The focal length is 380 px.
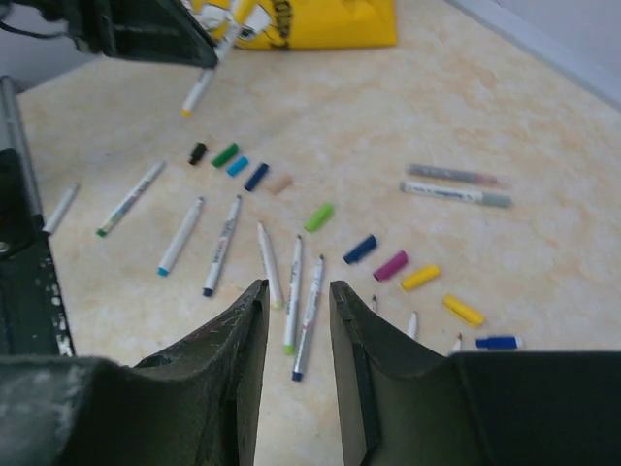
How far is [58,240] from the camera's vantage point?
48.7 centimetres

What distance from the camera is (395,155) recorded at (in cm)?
48.4

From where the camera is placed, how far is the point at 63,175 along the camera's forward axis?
543 millimetres

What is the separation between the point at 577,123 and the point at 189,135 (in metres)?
0.518

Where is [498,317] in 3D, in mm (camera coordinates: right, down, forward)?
(185, 80, 371)

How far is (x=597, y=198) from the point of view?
0.419m

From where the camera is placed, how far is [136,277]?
0.445 m

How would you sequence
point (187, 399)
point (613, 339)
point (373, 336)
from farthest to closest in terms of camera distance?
point (613, 339)
point (373, 336)
point (187, 399)

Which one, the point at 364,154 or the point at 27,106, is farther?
the point at 27,106

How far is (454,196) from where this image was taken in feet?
1.435

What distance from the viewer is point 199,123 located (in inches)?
22.02

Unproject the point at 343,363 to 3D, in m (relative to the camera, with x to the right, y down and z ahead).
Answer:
(0.009, 0.035, 0.105)

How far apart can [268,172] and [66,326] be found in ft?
0.973

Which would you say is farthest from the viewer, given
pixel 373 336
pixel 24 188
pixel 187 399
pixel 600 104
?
pixel 24 188

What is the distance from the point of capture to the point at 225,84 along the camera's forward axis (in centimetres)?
59.5

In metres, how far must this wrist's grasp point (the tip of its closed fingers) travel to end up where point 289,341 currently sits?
0.242

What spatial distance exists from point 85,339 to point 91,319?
0.022m

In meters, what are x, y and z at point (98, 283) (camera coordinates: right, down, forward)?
(-0.251, 0.057, 0.447)

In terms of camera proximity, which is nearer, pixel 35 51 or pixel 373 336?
pixel 373 336

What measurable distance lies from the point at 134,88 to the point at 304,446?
58.9 centimetres

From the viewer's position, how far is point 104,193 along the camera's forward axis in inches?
20.32

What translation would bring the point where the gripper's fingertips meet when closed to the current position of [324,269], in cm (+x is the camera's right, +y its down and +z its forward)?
(1.9, 1.6, 27.0)

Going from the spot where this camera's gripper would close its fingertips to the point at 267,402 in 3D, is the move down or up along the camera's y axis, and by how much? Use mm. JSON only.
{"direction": "down", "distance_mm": 137}

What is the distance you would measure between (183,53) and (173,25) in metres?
0.021

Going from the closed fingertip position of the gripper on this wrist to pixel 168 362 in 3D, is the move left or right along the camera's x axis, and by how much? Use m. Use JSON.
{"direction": "left", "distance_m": 0.023}

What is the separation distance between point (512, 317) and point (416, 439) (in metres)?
0.371
